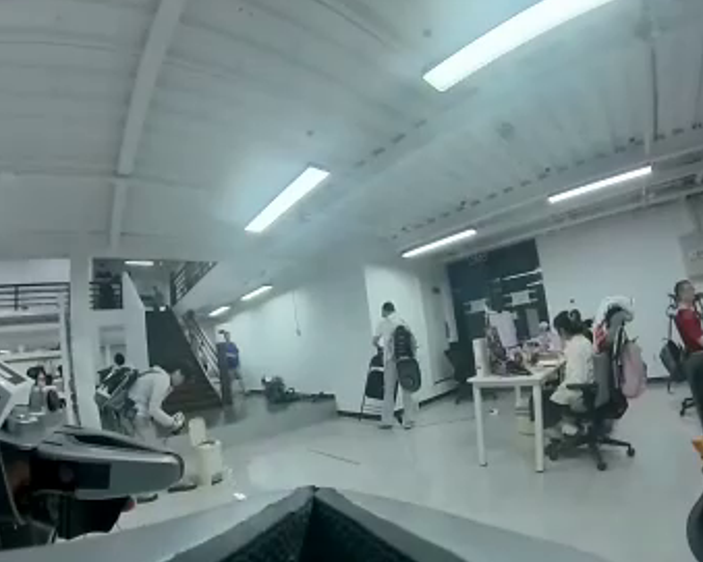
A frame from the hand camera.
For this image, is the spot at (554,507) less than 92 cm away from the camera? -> No
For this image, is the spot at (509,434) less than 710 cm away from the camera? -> Yes
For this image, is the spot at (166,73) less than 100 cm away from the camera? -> No
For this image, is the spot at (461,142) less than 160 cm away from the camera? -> No
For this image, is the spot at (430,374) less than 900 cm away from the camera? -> Yes
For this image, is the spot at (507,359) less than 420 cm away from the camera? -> Yes
